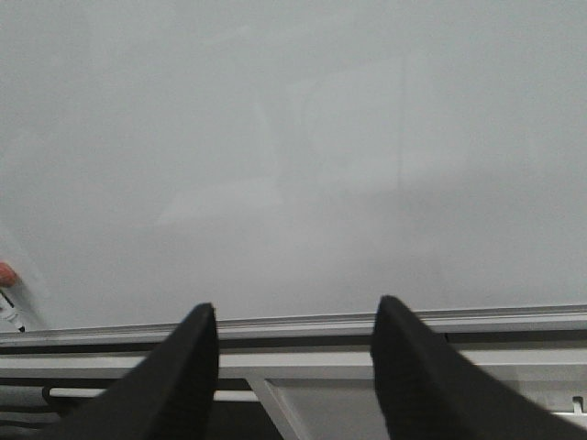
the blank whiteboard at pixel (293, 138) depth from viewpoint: 0.275 metres
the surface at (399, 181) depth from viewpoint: 0.275 metres
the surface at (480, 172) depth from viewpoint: 0.261 metres
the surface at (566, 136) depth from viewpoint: 0.239 metres
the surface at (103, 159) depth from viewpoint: 0.321 metres
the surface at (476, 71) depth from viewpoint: 0.232 metres
